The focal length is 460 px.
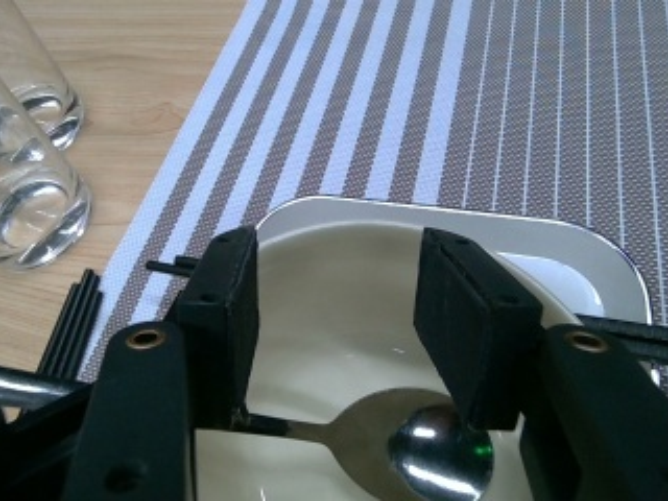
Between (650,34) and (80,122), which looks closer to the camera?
(650,34)

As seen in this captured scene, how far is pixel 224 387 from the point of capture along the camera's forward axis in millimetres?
72

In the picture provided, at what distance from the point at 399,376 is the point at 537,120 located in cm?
14.9

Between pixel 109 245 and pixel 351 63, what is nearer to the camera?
pixel 109 245

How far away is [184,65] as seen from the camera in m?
0.290

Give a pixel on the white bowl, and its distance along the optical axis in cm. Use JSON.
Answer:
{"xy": [330, 314], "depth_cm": 15.8}

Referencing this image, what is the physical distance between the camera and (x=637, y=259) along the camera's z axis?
0.623ft

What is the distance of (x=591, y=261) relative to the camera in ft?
0.592

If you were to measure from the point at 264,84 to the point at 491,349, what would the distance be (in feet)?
0.783

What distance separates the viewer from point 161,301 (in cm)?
20.5

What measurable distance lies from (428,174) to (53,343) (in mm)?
193

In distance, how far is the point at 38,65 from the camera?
0.791 ft

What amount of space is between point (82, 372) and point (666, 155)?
27.8cm

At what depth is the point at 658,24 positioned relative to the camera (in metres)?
0.253

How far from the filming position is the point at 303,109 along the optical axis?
10.05 inches

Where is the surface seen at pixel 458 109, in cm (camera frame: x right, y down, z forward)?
(6.4, -7.4, 24.1)

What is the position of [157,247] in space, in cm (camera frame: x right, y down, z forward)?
(-8.8, -0.2, 22.1)

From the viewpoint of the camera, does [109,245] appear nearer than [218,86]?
Yes

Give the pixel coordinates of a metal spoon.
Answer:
[424, 447]
